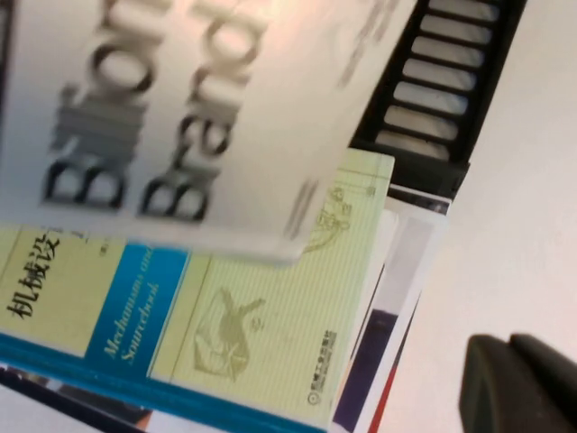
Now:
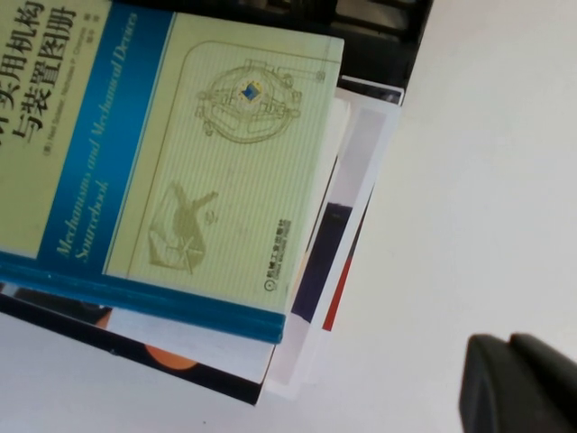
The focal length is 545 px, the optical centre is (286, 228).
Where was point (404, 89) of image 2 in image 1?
[452, 200]
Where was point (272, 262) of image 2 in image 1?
[317, 375]
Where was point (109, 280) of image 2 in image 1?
[152, 384]
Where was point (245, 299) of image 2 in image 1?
[287, 412]
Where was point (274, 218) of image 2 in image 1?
[320, 329]
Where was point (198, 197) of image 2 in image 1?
[245, 303]
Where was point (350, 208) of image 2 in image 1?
[395, 316]
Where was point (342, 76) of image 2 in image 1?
[390, 187]
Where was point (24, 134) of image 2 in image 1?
[82, 235]
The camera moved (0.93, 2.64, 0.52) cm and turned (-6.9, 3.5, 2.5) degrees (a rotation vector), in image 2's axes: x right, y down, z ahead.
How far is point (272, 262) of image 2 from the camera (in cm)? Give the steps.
Match in image 1: (317, 375)
Lens distortion: small
Without the rotation = (317, 375) rotated by (6.9, -3.5, -2.5) degrees = (288, 306)
Disparity in y = 306 - 262 = 44 px
Pixels from centre = 306 - 228 = 78 px
Depth = (focal length * move down - pixels from centre * move ahead) / disparity = (545 * 2.64 - 78 * 0.52) / 44 = (1438.8 - 40.56) / 44 = 1398.24 / 44 = 31.8 cm
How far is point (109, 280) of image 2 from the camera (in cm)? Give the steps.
Match in image 1: (152, 384)
Lens distortion: small
Without the rotation = (152, 384) rotated by (6.9, -3.5, -2.5) degrees = (126, 323)
Disparity in y = 323 - 280 = 43 px
Pixels from centre = 323 - 228 = 95 px
Depth = (focal length * move down - pixels from centre * move ahead) / disparity = (545 * 2.64 - 95 * 0.52) / 43 = (1438.8 - 49.4) / 43 = 1389.4 / 43 = 32.3 cm
